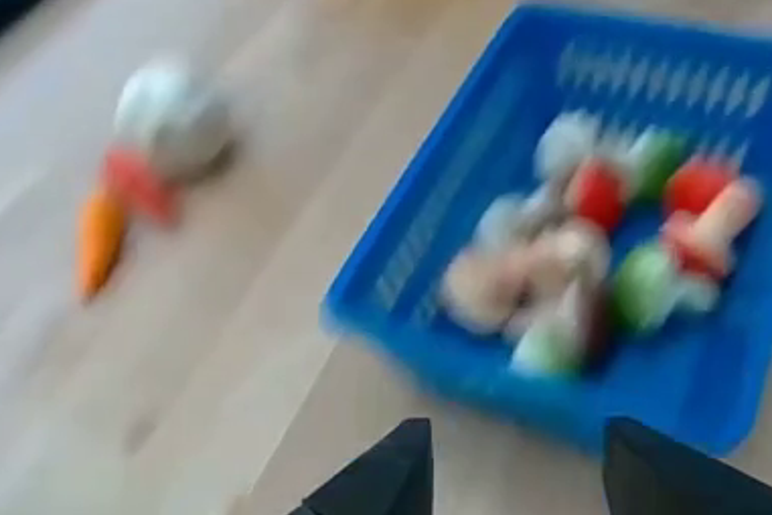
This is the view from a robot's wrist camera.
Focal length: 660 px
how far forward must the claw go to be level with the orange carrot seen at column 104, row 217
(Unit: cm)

~18.2 centimeters

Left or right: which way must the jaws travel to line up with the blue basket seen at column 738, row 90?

right

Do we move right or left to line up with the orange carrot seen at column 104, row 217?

left

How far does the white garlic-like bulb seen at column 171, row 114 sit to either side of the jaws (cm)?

left by 12.9 centimeters

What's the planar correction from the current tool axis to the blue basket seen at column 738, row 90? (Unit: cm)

right by 9.0 centimeters, up by 6.1 centimeters

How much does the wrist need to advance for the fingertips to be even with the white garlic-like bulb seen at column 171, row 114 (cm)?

~19.3 centimeters

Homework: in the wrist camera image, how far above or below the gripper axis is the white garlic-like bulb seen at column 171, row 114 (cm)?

up by 5.2 centimeters

